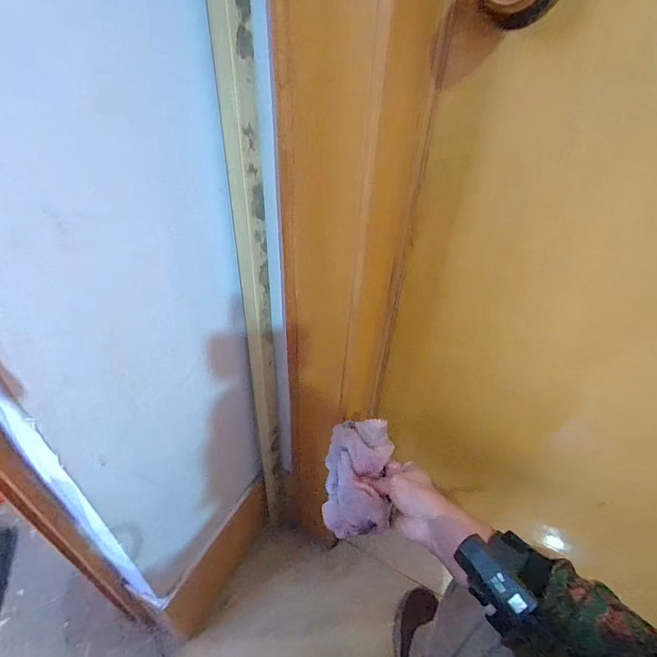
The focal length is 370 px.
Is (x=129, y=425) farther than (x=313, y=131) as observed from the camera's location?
Yes

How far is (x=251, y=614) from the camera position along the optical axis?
2.485ft

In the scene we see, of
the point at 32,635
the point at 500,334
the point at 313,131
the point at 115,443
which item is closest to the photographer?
the point at 313,131

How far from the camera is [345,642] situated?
76.6cm

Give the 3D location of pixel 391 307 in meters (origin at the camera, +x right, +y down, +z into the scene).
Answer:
(0.092, -0.031, 0.543)

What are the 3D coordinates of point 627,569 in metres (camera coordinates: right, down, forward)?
(0.466, 0.376, 0.572)

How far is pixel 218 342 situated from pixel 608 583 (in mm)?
733

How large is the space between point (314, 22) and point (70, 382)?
34.3cm

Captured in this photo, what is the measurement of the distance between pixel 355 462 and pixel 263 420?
0.622 ft

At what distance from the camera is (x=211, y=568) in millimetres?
765

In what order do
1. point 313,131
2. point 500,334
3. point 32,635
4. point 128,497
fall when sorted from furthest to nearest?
point 32,635
point 500,334
point 128,497
point 313,131

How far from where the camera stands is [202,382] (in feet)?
1.528

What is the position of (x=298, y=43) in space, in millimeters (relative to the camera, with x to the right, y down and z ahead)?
(-23, -222, 287)

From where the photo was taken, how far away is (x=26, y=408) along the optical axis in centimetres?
28.4

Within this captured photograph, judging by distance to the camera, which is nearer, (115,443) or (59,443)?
(59,443)

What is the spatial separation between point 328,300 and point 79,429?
0.273 meters

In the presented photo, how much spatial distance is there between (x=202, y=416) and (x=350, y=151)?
1.226 feet

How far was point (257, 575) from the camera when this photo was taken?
79.4 cm

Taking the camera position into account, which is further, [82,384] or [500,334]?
[500,334]

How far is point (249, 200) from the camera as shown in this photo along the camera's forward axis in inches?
14.90

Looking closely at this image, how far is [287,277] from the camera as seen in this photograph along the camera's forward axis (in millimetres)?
430

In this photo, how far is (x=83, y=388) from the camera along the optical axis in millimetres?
319

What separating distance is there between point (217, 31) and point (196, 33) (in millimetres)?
17
